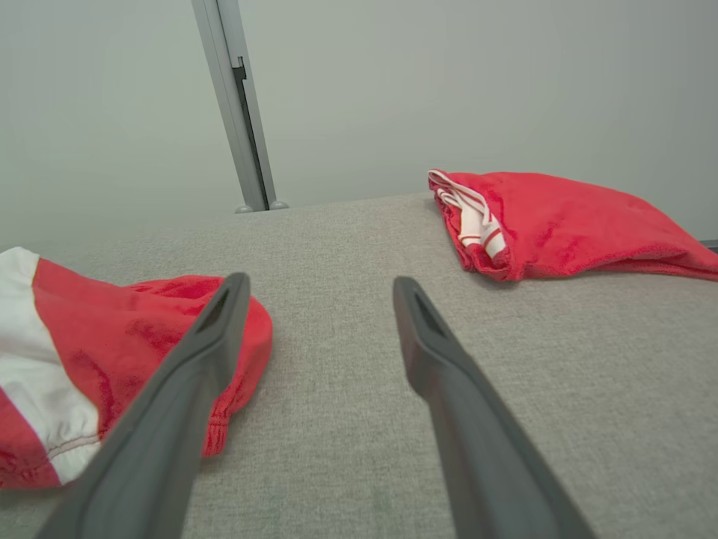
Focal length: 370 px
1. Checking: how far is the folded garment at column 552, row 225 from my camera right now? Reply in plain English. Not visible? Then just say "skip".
I'd say 30.1 cm.
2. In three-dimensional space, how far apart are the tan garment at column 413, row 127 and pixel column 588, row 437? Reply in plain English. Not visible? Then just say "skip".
skip
